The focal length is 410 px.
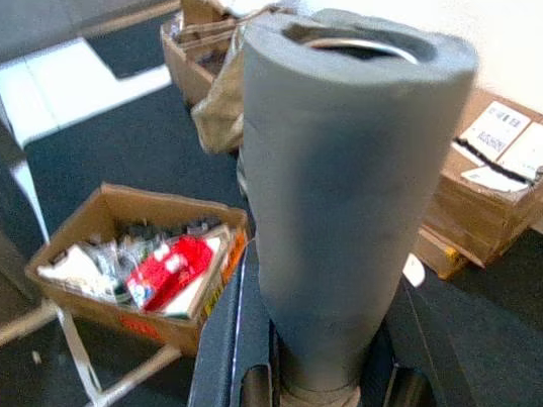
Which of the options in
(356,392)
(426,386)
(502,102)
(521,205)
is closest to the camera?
(426,386)

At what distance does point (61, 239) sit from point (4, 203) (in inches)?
7.61

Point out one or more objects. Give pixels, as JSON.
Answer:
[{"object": "foam handle", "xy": [343, 202]}]

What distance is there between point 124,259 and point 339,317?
1.07 metres

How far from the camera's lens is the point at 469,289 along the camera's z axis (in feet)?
3.21

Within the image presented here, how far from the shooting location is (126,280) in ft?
3.23

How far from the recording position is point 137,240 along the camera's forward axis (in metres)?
1.14

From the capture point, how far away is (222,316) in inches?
2.80

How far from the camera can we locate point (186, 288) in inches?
35.23

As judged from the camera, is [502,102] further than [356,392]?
Yes

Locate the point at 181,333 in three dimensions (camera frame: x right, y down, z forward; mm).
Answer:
(-188, 272, 871)

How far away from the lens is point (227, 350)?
0.217 feet

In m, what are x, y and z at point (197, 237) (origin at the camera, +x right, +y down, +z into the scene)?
(-0.181, 0.084, 1.016)

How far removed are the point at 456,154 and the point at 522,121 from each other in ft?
0.59

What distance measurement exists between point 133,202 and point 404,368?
1.14m

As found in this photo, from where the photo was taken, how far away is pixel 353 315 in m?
0.07

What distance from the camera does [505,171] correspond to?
35.06 inches

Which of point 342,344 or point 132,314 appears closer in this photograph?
point 342,344
